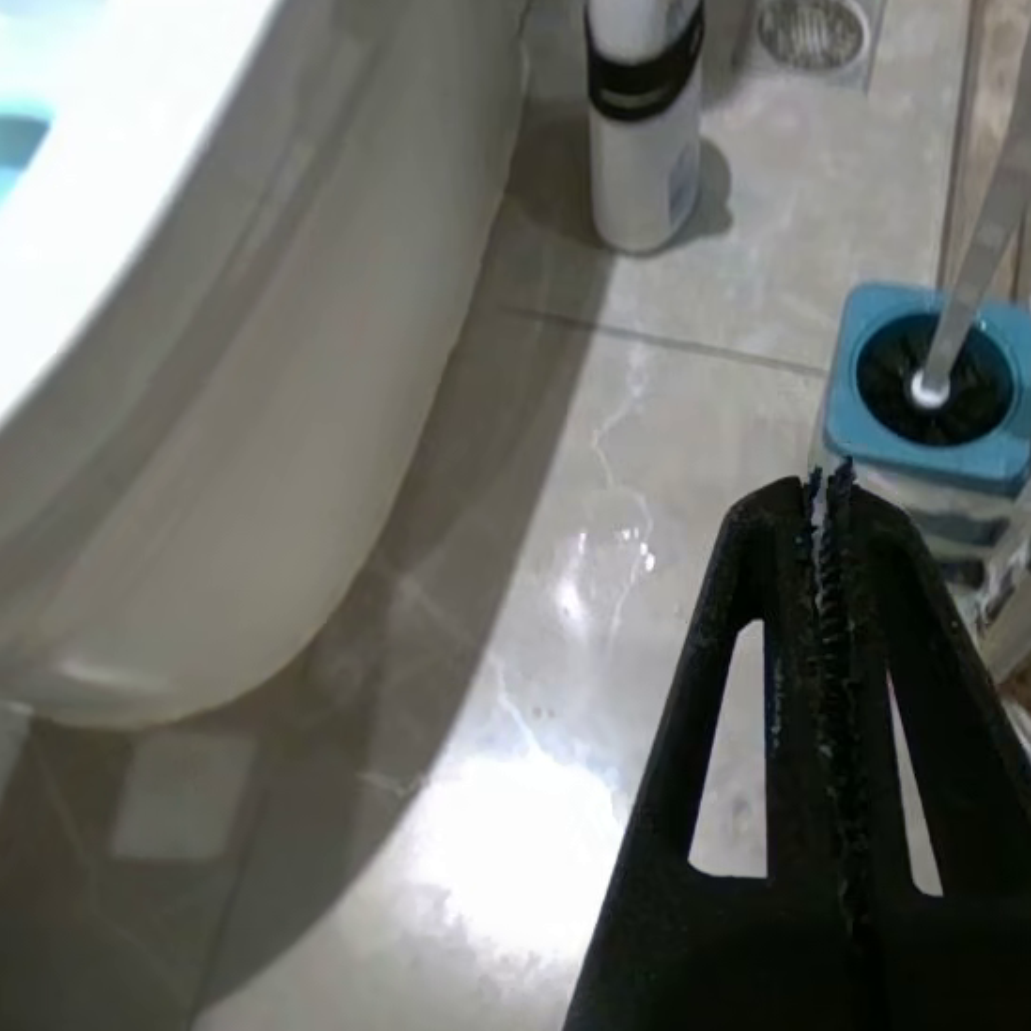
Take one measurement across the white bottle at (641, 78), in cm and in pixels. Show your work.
Actual size ~ 6.8 cm
Endpoints: (584, 78), (701, 78)
Size in pixels = 701 - 584 = 117 px
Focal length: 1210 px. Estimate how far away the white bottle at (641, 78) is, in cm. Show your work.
Depth = focal length * actual size / size in pixels = 1210 * 6.8 / 117 = 70.3 cm
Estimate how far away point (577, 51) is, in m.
0.877
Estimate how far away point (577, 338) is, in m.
0.792
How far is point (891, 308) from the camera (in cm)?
60.6
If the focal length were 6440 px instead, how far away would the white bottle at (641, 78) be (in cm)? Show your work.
Depth = focal length * actual size / size in pixels = 6440 * 6.8 / 117 = 374.3 cm
